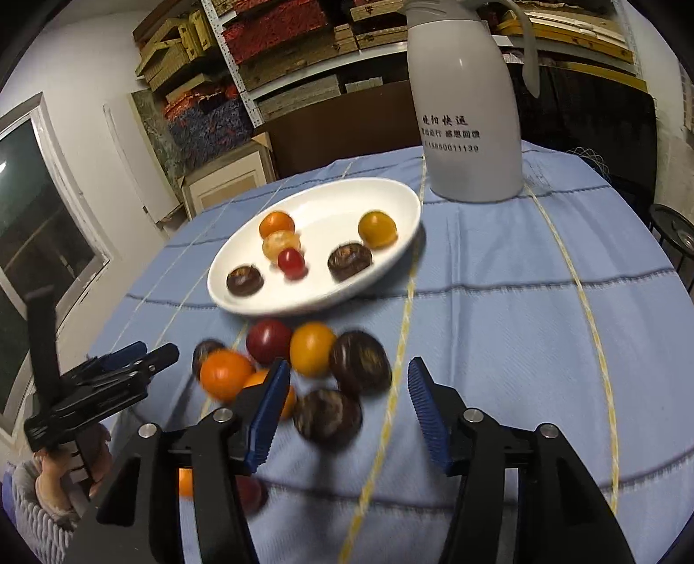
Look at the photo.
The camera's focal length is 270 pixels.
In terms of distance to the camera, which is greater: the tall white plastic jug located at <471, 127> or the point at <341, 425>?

tall white plastic jug located at <471, 127>

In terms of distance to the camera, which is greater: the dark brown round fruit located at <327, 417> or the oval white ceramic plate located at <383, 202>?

oval white ceramic plate

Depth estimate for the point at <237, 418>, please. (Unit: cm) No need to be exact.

7

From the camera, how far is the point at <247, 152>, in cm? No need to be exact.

111

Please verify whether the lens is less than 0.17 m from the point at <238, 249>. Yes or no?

No

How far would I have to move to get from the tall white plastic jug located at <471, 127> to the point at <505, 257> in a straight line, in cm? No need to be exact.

15

